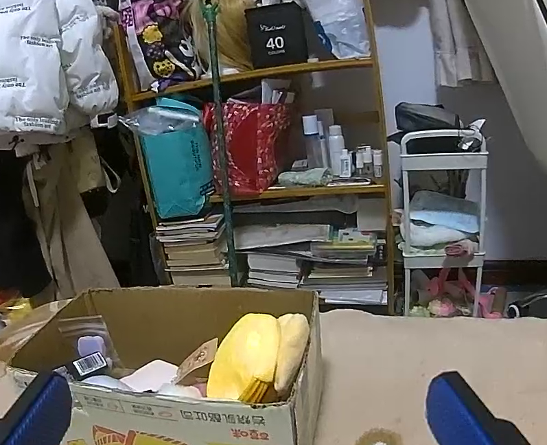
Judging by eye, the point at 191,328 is 39.2 centimeters from the camera.
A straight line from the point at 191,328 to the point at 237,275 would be 80.7 centimeters long.
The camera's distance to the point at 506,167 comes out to 119.6 centimeters.
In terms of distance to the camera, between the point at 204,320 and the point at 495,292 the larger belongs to the point at 495,292.
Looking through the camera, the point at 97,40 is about 99.6 centimeters away.
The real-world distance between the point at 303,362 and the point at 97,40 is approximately 104.9 centimeters.
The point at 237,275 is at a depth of 119.7 centimeters.
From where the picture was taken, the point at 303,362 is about 27.5 centimeters away.
